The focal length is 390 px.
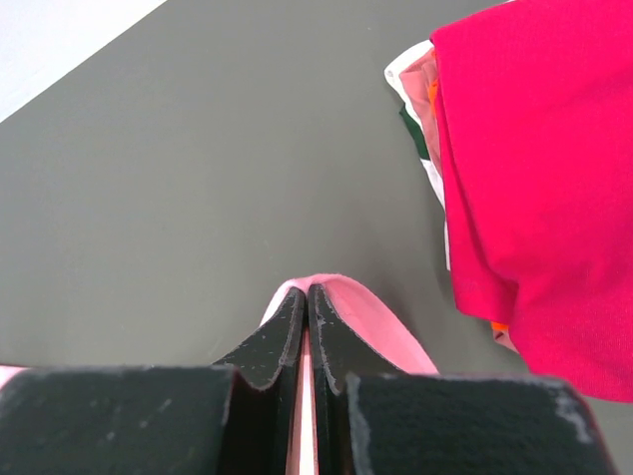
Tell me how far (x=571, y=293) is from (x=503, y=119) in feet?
0.298

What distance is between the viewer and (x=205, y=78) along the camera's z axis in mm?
404

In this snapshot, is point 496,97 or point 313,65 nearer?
point 496,97

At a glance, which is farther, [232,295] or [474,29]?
[232,295]

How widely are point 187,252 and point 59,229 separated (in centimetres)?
19.7

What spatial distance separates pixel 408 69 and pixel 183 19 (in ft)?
0.954

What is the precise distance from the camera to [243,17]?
0.399 meters

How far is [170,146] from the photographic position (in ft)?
1.333

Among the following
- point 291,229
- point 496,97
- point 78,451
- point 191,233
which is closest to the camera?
point 78,451

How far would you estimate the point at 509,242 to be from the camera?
18.9 centimetres

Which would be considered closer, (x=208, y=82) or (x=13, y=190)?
(x=208, y=82)

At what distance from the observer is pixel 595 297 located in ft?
0.545

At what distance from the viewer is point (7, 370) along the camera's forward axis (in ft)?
1.447

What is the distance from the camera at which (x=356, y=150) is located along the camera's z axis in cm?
32.1

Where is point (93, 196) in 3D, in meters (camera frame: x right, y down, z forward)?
(-0.253, -0.047, 0.440)

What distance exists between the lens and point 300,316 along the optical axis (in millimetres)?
110

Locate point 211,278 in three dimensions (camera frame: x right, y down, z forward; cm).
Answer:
(-9.6, 3.8, 35.5)

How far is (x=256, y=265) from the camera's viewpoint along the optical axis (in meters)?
0.339

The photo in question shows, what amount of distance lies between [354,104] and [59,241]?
37.0 cm

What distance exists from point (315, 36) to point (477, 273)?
0.268 m

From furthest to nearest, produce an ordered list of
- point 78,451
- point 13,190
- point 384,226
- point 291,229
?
point 13,190 → point 291,229 → point 384,226 → point 78,451

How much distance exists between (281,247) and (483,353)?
0.174m

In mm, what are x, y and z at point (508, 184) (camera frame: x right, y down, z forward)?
(95, -26, 192)
